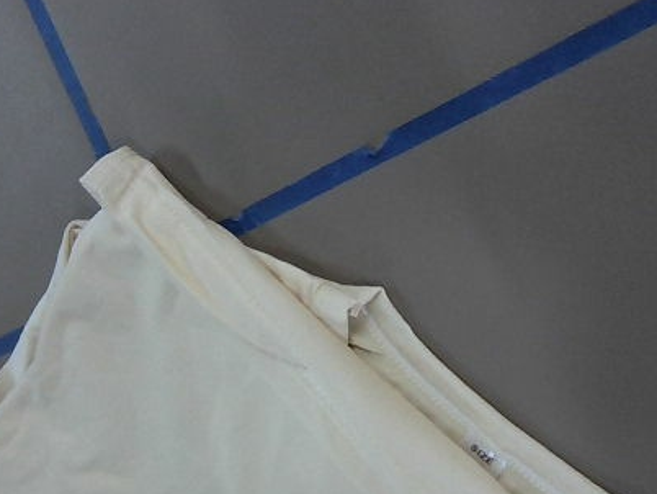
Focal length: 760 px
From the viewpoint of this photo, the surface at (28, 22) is 373 mm away.
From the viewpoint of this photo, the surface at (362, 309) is 312 mm away.
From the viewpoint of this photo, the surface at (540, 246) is 276 mm away.
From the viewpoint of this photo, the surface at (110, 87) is 356 mm away.
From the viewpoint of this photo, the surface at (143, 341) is 365 mm away.
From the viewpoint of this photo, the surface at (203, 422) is 359 mm away.
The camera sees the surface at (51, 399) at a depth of 393 mm.
